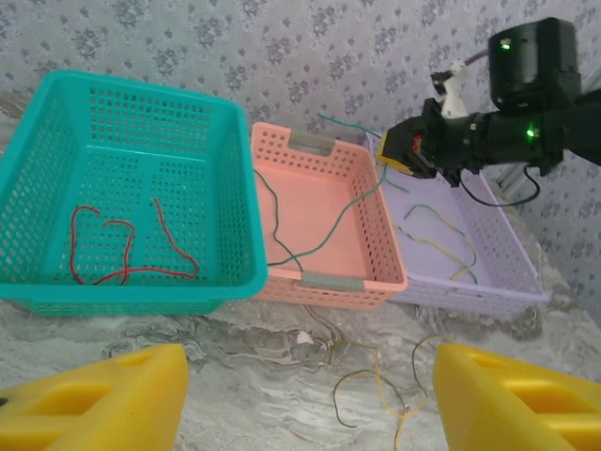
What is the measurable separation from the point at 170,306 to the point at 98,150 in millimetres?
303

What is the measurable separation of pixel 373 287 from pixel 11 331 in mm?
386

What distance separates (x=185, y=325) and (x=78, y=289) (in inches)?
5.68

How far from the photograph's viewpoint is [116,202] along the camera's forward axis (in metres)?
0.50

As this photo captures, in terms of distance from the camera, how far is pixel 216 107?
22.25 inches

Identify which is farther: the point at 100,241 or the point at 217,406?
the point at 100,241

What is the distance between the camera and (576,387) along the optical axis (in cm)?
6.8

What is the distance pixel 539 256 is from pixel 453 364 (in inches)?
32.27

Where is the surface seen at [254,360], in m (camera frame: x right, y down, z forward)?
(-0.059, 0.155, 0.425)

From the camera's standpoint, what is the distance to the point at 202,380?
39.3 cm

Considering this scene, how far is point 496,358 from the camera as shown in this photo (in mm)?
81

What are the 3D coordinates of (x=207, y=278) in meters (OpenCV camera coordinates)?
(-0.125, 0.067, 0.470)

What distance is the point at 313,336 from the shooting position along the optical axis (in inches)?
18.53

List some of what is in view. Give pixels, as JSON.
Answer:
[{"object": "tangled cables", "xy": [380, 385]}]

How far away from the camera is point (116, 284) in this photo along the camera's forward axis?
1.397 feet

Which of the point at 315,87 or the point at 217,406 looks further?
the point at 315,87

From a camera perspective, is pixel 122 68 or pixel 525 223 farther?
pixel 525 223

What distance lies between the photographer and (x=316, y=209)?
626mm
